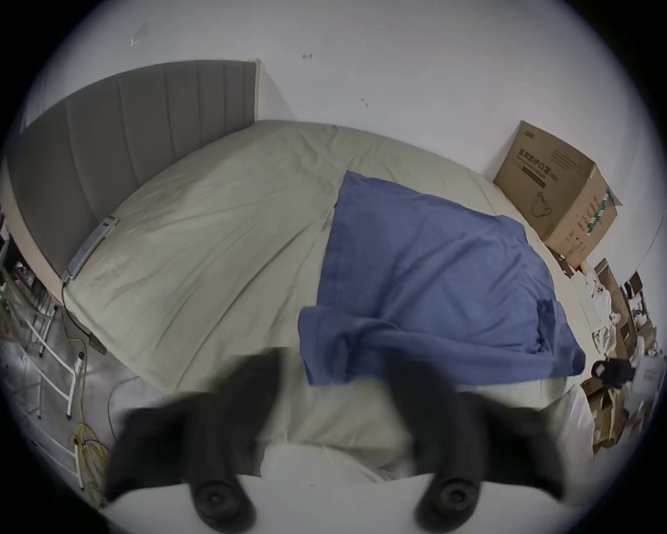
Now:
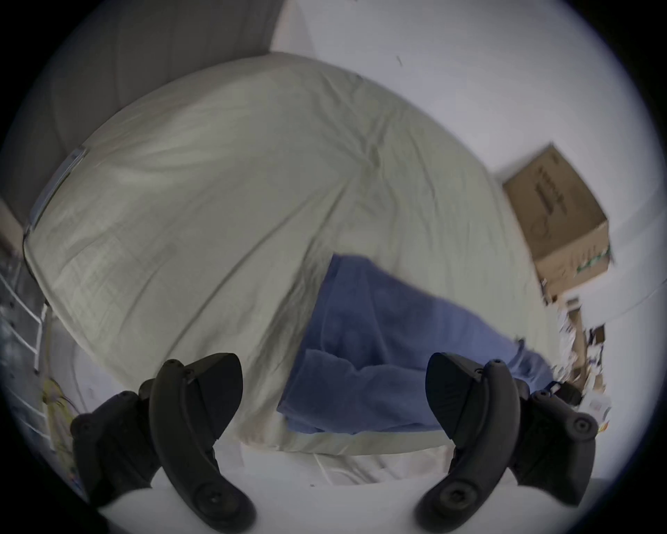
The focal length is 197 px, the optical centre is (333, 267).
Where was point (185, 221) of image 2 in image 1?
[207, 264]
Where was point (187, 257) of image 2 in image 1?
[210, 287]
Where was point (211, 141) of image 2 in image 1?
[219, 207]
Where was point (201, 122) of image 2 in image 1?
[209, 193]
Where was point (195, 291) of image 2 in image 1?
[216, 308]
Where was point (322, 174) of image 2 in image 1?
[307, 217]
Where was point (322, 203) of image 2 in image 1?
[308, 237]
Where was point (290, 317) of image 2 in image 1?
[287, 320]
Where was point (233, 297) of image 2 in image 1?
[244, 310]
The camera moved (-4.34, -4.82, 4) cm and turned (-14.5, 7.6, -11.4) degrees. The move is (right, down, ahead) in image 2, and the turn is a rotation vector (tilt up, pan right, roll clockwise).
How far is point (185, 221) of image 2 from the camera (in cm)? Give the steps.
Match in image 1: (207, 264)
Lens distortion: too large to triangulate
Estimated depth ~ 14.7 cm
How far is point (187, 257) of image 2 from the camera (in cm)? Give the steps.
Match in image 1: (210, 287)
Lens distortion: too large to triangulate
Estimated depth ~ 13.8 cm
